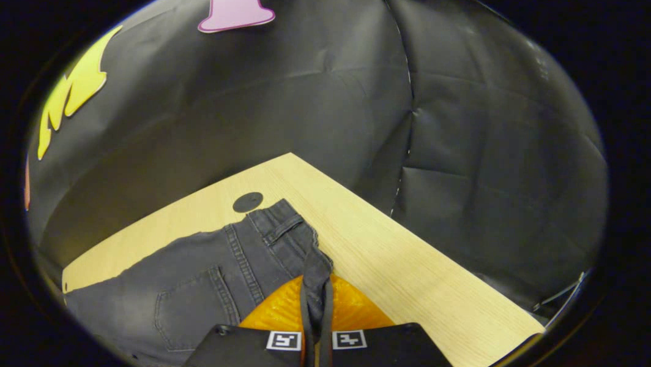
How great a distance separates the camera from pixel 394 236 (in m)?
0.187

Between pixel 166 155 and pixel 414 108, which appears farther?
pixel 414 108

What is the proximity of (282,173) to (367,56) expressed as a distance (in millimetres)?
411

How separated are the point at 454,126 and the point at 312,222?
0.544 metres

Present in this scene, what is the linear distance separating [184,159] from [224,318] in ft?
1.183

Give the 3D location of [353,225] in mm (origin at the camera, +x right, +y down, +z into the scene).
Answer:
(32, 52, 213)

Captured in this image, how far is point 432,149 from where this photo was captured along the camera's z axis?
0.560 m

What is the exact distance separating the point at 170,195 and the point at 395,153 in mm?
634

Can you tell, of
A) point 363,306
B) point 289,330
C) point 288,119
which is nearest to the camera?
point 289,330

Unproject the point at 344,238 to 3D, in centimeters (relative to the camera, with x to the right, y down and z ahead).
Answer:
(2.1, 6.5, 19.7)

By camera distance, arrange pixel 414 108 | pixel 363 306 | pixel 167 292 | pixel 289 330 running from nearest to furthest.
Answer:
pixel 289 330 < pixel 363 306 < pixel 167 292 < pixel 414 108

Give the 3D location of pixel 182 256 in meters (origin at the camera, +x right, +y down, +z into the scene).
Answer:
(-0.188, 0.105, 0.189)

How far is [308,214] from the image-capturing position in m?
0.242

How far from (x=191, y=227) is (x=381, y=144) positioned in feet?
1.632

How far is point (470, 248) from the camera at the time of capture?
1.975 feet

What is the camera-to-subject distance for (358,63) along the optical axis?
1.351ft

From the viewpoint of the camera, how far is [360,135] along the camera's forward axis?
1.609ft

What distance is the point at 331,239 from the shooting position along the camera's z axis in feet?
0.649

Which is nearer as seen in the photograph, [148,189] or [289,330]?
[289,330]

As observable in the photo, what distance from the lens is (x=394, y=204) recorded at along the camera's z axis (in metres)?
0.714

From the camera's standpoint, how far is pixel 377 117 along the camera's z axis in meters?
0.487

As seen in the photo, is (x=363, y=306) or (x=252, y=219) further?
(x=252, y=219)

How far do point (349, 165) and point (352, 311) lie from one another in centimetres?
44.6
